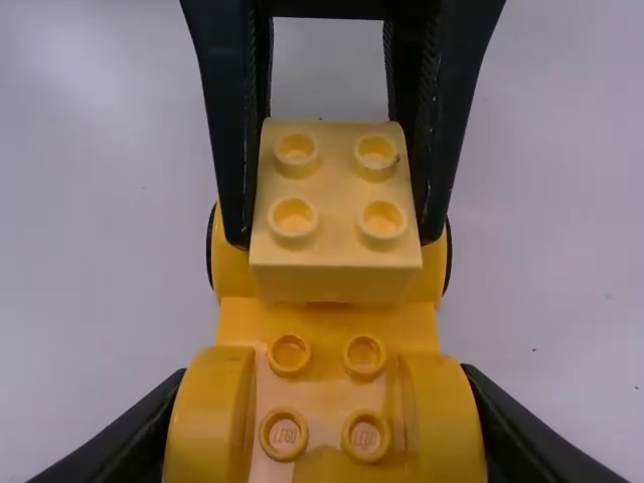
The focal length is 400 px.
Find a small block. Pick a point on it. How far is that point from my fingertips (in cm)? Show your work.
Where the fingertips would meet: pixel (326, 390), depth ~ 9.5 cm
Small block: pixel (334, 243), depth ~ 7.5 cm
Ahead = object depth - fingertip depth = 7.5 - 9.5 = -2.0 cm
Right of the fingertips ~ 0.1 cm
Down from the fingertips ~ -3.5 cm
Distance = sqrt(ahead**2 + right**2 + down**2) = sqrt((-2.0)**2 + 0.1**2 + (-3.5)**2) = 4.0 cm
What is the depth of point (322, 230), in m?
0.08
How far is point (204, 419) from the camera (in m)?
0.07
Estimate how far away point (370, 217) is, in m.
0.08
